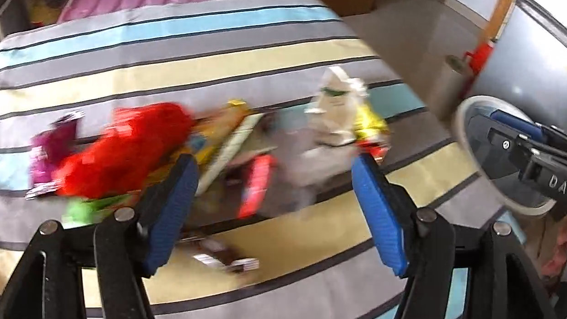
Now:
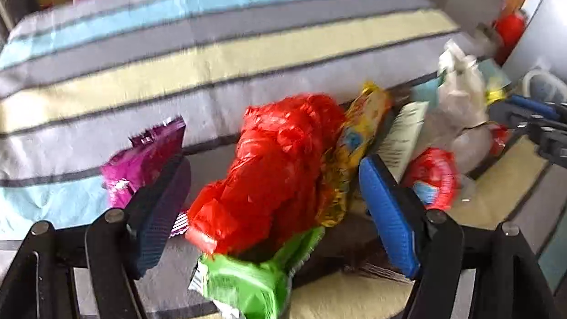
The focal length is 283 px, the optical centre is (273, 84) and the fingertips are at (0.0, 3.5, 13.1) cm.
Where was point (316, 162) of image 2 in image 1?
[151, 151]
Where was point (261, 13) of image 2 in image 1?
[176, 42]
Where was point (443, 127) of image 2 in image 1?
[308, 142]
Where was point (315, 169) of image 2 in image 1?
[148, 155]
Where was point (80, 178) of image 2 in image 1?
[22, 151]
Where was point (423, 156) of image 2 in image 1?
[251, 161]
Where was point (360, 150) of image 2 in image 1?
[206, 150]
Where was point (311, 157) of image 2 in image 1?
[146, 147]
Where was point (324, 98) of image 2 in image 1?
[171, 108]
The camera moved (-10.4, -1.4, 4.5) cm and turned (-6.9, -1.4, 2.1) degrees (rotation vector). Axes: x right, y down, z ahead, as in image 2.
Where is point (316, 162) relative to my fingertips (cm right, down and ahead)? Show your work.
Match in image 1: (151, 151)
Lens distortion: too large to triangulate
Depth by eye ≈ 14.3 cm
Right of the camera ≈ 2.3 cm
Down from the camera ≈ 4.1 cm
Offset = (right, down, depth) - fingertips = (2.3, 4.1, 14.3) - (0.0, 3.5, 13.1) = (2.3, 0.6, 1.2) cm
Between the fingers? maybe
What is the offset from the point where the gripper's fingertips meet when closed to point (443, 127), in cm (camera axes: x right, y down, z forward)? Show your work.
Match in image 1: (308, 142)
Lens distortion: too large to triangulate
Depth by eye ≈ 19.6 cm
Right of the camera ≈ 13.8 cm
Down from the camera ≈ 3.5 cm
Offset = (right, down, depth) - fingertips = (13.8, 3.5, 19.6) - (0.0, 3.5, 13.1) = (13.8, 0.0, 6.5) cm
Between the fingers? no
